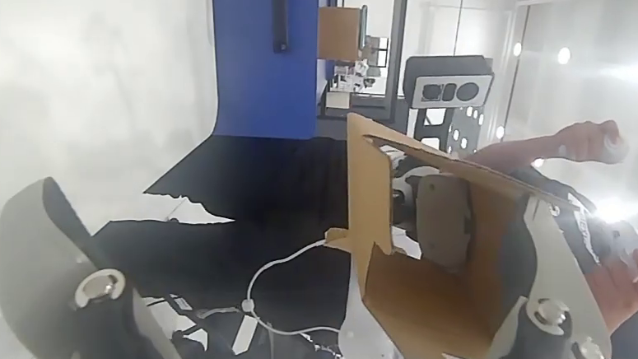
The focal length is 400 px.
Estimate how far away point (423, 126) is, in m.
0.36
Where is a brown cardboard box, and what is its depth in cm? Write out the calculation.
Position in the image: (337, 23)
Endpoints: (338, 60), (341, 7)
Apparent span = √((341 − 338)² + (60 − 7)²) = 53 px
Physical span ≈ 8.3 cm
Distance = focal length × physical span / apparent span = 400 × 8.3 / 53 = 62.6 cm
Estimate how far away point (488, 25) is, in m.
7.22
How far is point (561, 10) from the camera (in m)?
6.71
